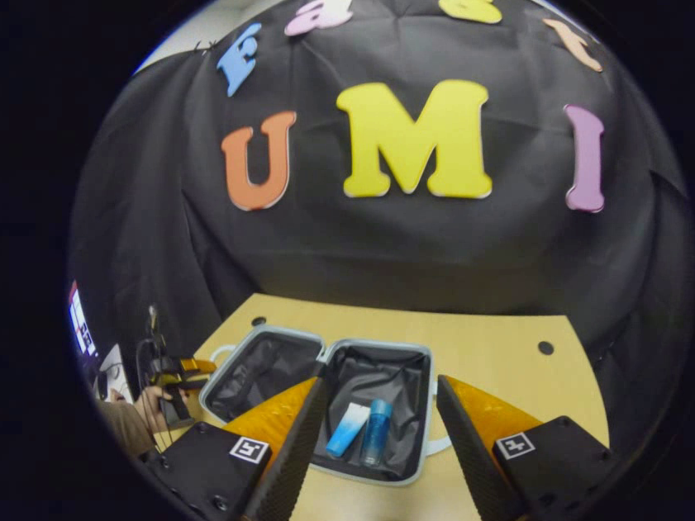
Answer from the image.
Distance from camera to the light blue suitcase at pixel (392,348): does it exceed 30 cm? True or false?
True
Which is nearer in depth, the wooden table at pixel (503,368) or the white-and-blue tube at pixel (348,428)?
white-and-blue tube
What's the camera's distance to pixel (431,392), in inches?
16.2
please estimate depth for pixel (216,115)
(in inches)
27.9
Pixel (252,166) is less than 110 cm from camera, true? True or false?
True
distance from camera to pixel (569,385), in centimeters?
38.8
